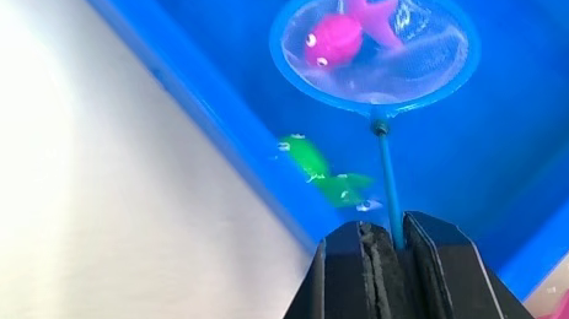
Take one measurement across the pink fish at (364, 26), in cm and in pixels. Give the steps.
Actual size ~ 2.8 cm
Opposite edges: (333, 13), (399, 42)
Apparent size = sqrt((399 - 333)**2 + (42 - 13)**2) = 72 px
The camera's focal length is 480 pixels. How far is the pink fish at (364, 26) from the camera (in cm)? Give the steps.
Distance = focal length * actual size / apparent size = 480 * 2.8 / 72 = 18.7 cm
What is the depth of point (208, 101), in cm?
16.1
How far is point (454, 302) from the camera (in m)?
0.063
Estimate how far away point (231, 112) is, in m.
0.163
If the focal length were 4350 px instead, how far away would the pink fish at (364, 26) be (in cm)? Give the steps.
Distance = focal length * actual size / apparent size = 4350 * 2.8 / 72 = 169.2 cm
